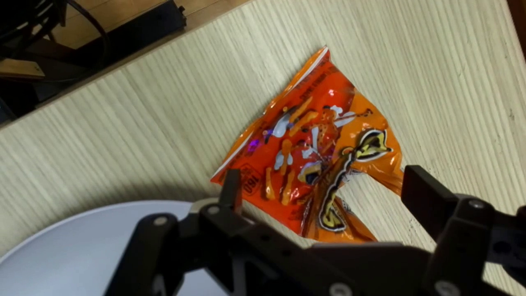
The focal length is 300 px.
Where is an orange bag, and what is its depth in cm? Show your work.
Pixel: (320, 139)
Edge pixels: (283, 223), (366, 98)
Apparent size = √((366 - 283)² + (223 - 98)²) = 150 px
Real size ≈ 9.3 cm
Depth = focal length × real size / apparent size = 300 × 9.3 / 150 = 18.6 cm
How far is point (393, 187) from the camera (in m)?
0.178
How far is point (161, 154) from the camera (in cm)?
20.6
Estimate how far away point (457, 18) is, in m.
0.231
